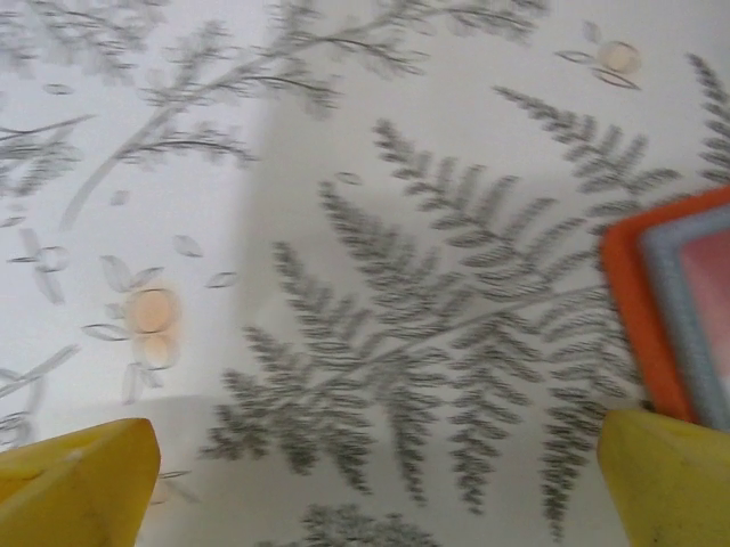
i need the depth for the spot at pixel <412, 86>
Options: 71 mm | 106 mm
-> 106 mm
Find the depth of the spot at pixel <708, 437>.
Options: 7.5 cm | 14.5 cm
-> 7.5 cm
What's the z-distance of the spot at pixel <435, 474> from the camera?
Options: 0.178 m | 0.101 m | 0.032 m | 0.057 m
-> 0.101 m
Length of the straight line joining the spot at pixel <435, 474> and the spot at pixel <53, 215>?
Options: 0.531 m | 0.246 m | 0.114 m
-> 0.114 m
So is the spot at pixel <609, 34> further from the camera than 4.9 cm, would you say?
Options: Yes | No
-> Yes
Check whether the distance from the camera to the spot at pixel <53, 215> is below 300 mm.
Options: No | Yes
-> Yes
